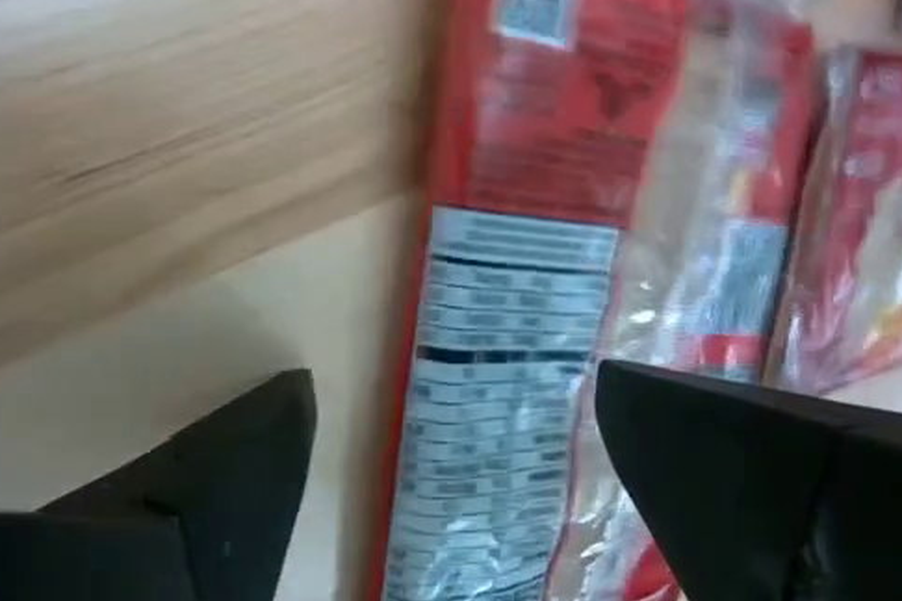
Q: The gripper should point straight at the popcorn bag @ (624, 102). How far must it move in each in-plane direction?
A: 1.2 inches right; 2.0 inches up
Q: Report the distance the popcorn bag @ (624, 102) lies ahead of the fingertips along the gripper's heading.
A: approx. 0.6 inches
